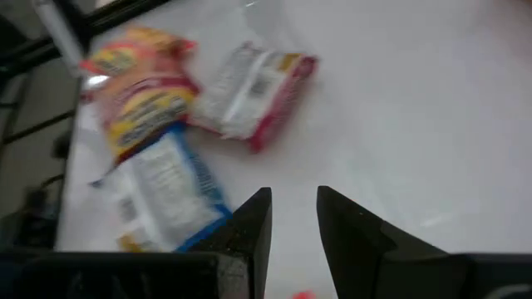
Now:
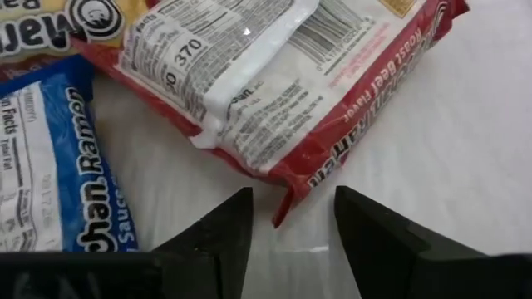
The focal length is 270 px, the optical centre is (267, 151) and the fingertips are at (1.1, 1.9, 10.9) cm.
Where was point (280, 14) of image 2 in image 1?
[241, 87]
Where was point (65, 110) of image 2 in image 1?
[180, 143]
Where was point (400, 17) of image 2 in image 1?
[285, 74]
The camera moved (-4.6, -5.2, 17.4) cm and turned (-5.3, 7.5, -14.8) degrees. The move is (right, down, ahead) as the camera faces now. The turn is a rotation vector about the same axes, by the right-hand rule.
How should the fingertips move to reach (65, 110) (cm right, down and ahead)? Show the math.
In image 1: (180, 143)
Lens distortion: small
Without the rotation = (180, 143) rotated by (5.3, -7.5, 14.8) degrees = (147, 89)
Shift in x = 147 − 65 = 82 px
Pixels from centre = 147 − 267 = -120 px
Depth = (focal length × move right − pixels from centre × move ahead) ÷ shift = (270 × (-4.6) − (-120) × 17.4) ÷ 82 = (-1242 − (-2088)) ÷ 82 = 846 ÷ 82 = 10.3 cm
Right of the camera = (x − centre x) × depth ÷ focal length = (65 − 267) × 10.3 ÷ 270 = -7.7 cm
Down from the camera = (y − centre y) × depth ÷ focal length = (110 − 151) × 10.3 ÷ 270 = -1.6 cm
Offset = (right, down, depth) − fingertips = (-7.7, -1.6, 10.3) − (1.1, 1.9, 10.9) = (-8.8, -3.5, -0.6) cm
Would the fingertips close on that exact spot? no
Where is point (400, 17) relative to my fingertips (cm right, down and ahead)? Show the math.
In image 1: (285, 74)
Lens distortion: small
Without the rotation = (285, 74) rotated by (5.3, -7.5, 14.8) degrees = (273, 50)
Shift in x = 273 − 400 = -127 px
Pixels from centre = 273 − 267 = 6 px
Depth = (focal length × move right − pixels from centre × move ahead) ÷ shift = (270 × (-4.6) − 6 × 17.4) ÷ (-127) = (-1242 − 104.4) ÷ (-127) = -1346.4 ÷ (-127) = 10.6 cm
Right of the camera ≈ 5.3 cm
Down from the camera ≈ -5.4 cm
Offset = (right, down, depth) − fingertips = (5.3, -5.4, 10.6) − (1.1, 1.9, 10.9) = (4.2, -7.3, -0.3) cm
Would the fingertips close on that exact spot? no
